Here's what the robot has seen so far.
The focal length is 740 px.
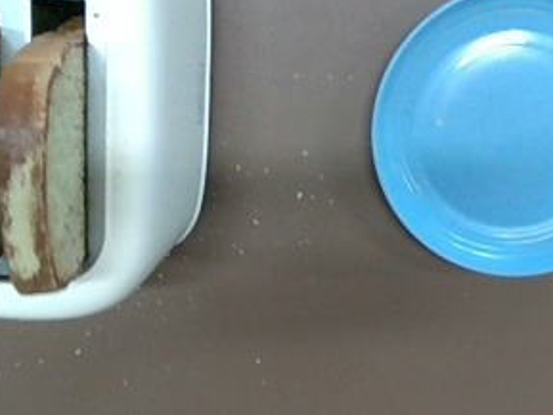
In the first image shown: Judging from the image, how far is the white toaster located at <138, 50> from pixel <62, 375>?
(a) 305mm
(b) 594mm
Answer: a
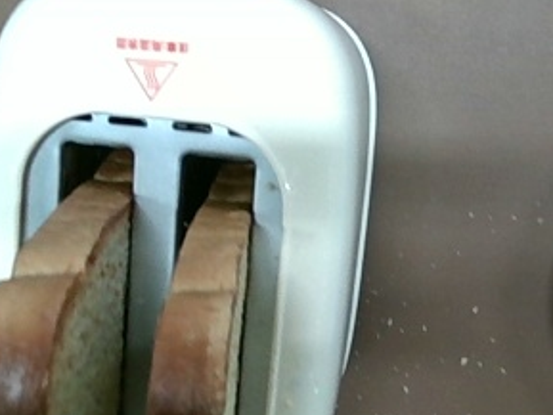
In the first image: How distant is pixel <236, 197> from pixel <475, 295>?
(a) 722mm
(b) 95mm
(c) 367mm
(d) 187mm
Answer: d
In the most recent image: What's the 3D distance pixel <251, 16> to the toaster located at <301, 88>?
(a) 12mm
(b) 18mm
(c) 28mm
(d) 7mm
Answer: c
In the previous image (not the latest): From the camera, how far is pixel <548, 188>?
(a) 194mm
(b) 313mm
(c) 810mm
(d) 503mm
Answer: d
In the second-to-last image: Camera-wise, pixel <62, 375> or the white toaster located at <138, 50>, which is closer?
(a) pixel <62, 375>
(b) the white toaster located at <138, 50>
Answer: b
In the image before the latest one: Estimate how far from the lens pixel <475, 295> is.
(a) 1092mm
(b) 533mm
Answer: b
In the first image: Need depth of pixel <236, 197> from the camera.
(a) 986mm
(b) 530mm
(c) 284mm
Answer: b
